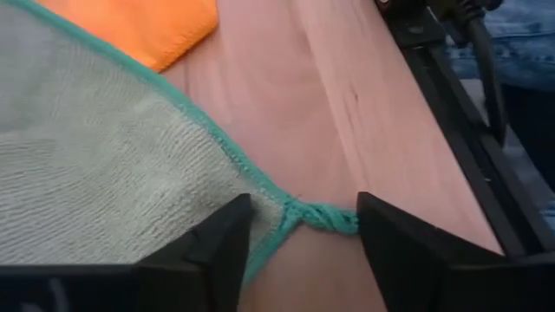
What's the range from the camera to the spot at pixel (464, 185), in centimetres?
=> Roughly 10.3 cm
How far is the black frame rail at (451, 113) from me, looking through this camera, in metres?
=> Roughly 0.116 m
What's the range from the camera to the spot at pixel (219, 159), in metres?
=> Roughly 0.115 m
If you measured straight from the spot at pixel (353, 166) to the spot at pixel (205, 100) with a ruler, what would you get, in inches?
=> Roughly 2.9 in
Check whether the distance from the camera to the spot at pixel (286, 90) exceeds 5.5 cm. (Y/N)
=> Y
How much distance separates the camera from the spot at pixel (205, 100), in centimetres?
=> Roughly 13.1 cm
